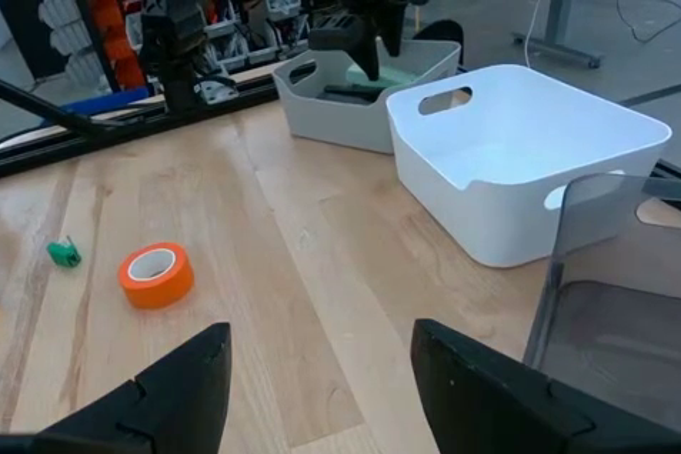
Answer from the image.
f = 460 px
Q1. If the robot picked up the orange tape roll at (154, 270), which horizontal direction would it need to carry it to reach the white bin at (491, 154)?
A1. Right

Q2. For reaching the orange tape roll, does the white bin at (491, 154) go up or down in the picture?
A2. Down

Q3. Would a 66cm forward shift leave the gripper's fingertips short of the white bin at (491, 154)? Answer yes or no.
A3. No

